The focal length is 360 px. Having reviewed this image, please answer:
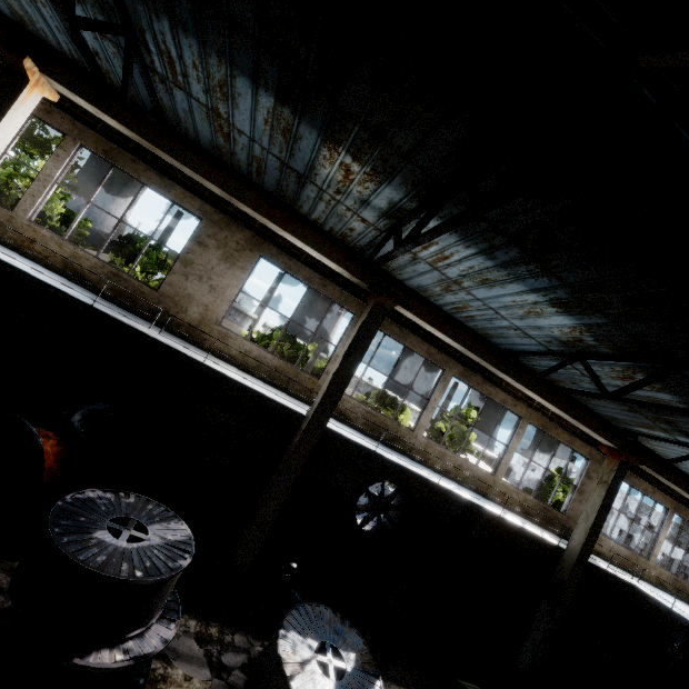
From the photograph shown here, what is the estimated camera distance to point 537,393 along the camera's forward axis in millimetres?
10782

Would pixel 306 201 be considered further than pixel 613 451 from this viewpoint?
No

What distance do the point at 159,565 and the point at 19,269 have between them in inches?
276

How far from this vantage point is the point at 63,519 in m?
4.93

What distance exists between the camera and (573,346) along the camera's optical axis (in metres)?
10.6

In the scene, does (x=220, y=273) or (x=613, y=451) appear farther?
(x=613, y=451)

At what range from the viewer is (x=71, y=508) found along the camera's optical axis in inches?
204

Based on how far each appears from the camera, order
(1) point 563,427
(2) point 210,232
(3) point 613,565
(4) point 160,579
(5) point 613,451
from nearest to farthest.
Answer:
1. (4) point 160,579
2. (2) point 210,232
3. (5) point 613,451
4. (1) point 563,427
5. (3) point 613,565

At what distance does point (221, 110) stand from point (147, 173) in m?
3.55

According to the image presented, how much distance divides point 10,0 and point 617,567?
93.8 ft

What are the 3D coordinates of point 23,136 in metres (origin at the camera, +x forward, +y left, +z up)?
(22.92, 20.79, 13.57)

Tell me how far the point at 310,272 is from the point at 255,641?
378 inches

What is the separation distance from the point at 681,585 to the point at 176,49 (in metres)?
28.3

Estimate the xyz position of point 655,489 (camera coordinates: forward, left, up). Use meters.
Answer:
(16.55, -14.39, -6.68)

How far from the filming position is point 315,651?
639cm

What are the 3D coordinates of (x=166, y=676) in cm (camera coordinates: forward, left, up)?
(555, 277, -512)

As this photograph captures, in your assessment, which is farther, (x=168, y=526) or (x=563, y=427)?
(x=563, y=427)

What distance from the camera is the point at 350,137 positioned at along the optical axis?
7072mm

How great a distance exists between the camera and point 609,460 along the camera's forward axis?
12.1 m

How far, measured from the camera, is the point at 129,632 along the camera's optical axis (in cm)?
479

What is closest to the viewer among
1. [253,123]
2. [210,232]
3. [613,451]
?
[253,123]

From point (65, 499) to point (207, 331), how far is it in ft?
21.0

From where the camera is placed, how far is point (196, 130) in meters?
10.1
